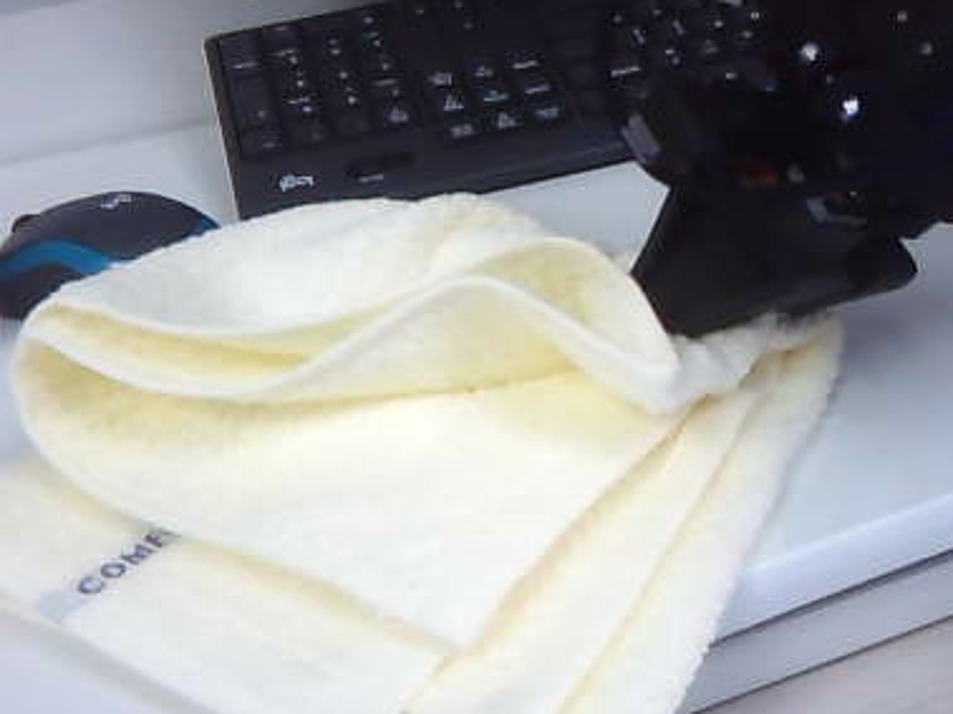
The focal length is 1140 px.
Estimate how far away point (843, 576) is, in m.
0.287
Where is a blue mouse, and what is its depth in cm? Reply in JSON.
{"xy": [79, 238], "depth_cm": 41.0}
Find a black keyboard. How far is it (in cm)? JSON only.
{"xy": [477, 87], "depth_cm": 51.4}
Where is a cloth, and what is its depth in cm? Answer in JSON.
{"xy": [381, 473], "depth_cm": 29.4}
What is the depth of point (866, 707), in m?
0.303
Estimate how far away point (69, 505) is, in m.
0.304
